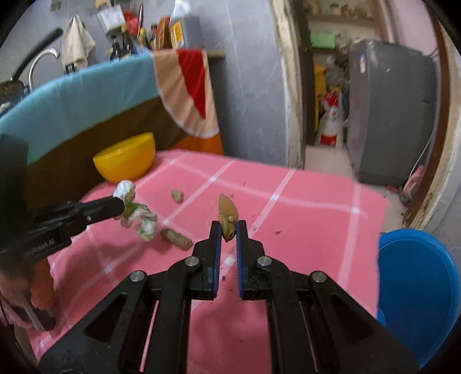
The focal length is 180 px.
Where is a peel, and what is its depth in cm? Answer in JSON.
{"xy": [228, 214], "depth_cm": 11.8}
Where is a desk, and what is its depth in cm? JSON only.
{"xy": [311, 190], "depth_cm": 21.3}
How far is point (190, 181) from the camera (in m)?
0.280
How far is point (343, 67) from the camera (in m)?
0.912
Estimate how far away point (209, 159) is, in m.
0.328
